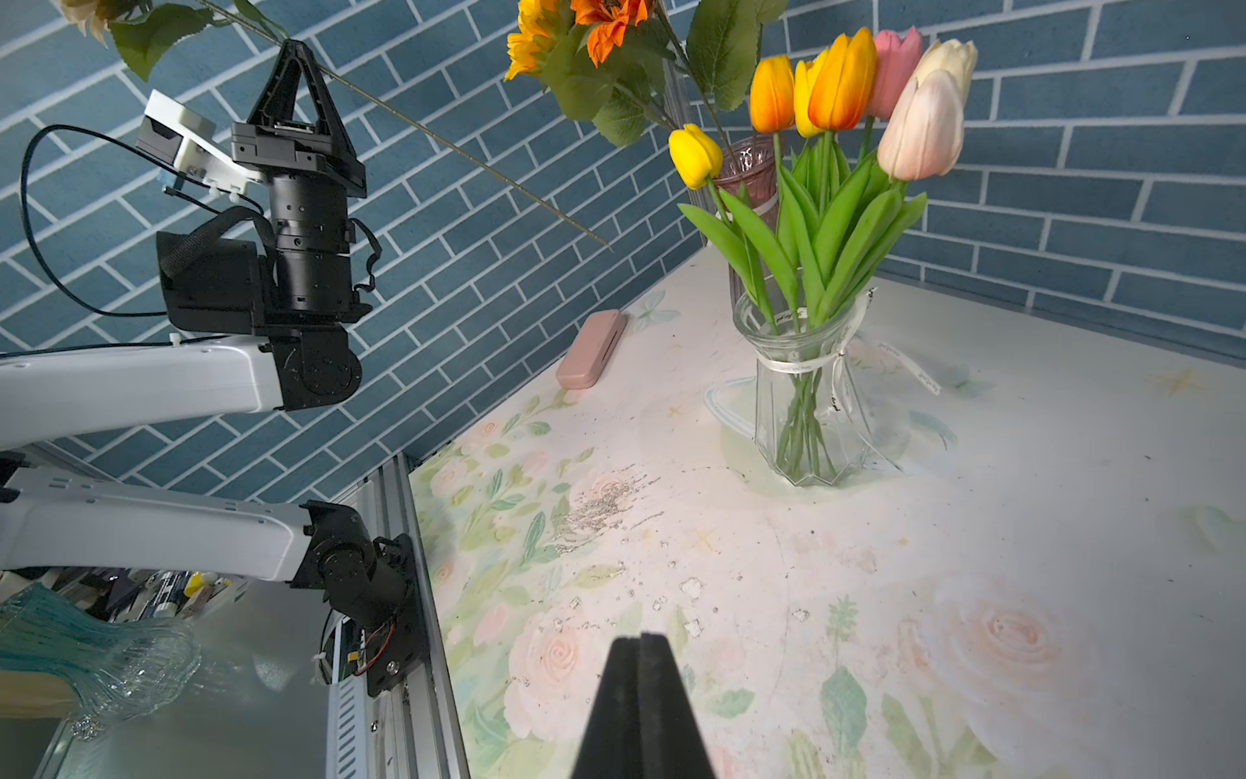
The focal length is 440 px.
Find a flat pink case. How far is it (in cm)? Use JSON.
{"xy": [592, 348], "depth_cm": 71.7}
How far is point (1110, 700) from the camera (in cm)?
27.5
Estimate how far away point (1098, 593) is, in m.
0.31
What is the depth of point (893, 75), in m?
0.25
